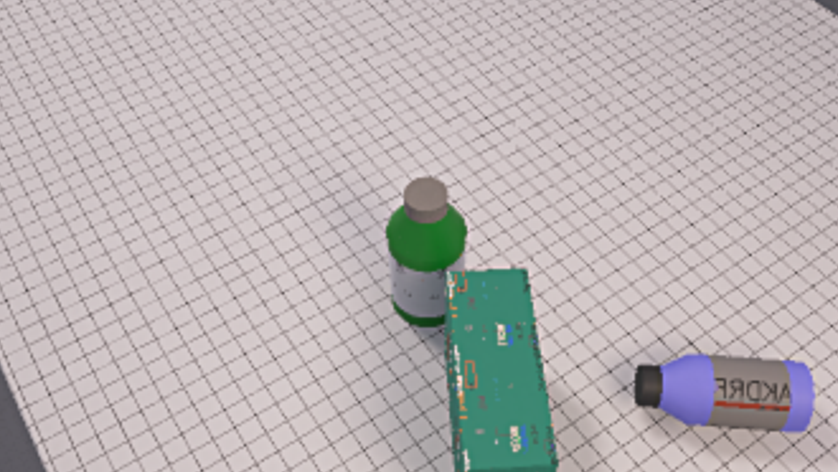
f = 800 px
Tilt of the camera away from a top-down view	38°
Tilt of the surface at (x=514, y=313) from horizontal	0°
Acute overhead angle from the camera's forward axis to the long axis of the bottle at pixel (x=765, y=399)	83°
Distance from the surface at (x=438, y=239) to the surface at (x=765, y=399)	9.5in
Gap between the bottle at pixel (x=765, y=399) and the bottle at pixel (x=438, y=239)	5.5in
